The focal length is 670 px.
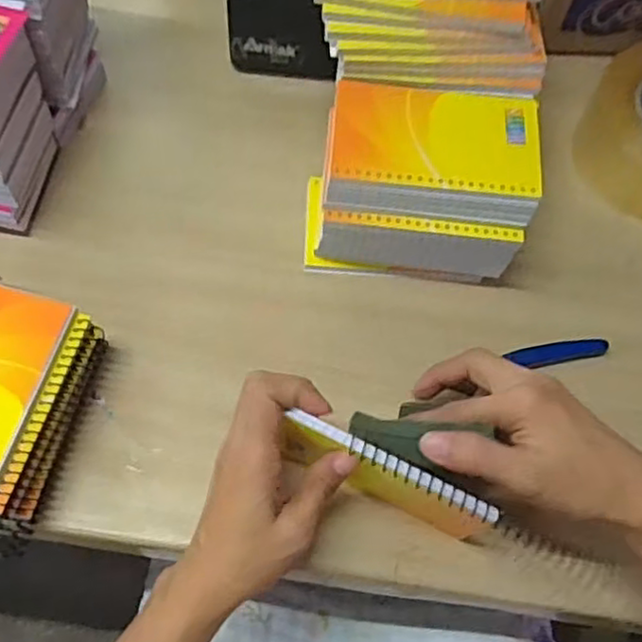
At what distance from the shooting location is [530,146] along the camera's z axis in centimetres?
45.3

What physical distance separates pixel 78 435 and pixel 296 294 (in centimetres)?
18.1

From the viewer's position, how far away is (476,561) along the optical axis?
1.327ft

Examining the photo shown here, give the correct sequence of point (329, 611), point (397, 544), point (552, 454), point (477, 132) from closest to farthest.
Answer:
point (552, 454) → point (397, 544) → point (477, 132) → point (329, 611)

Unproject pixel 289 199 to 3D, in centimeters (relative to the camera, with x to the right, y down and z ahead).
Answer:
(-2.5, -8.7, 53.0)

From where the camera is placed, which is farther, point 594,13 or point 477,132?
point 594,13

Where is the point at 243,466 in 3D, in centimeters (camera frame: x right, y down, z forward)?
(-4.1, 7.7, 34.1)

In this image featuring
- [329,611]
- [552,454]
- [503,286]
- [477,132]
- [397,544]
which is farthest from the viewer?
[329,611]

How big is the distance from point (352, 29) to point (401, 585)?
0.354 meters

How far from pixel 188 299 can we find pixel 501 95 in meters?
0.250

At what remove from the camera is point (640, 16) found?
60.1cm

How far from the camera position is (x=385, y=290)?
50.3cm

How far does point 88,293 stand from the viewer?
1.543ft

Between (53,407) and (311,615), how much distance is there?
0.304m

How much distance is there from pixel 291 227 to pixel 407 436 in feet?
0.729

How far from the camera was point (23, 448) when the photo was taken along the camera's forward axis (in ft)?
1.219

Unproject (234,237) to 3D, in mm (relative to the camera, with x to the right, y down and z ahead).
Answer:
(-65, -57, 512)

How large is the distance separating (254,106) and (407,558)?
379 millimetres

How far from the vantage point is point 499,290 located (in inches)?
19.80

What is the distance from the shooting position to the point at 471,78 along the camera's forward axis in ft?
1.559

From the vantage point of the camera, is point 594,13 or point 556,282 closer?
point 556,282

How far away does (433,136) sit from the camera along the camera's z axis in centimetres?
45.4
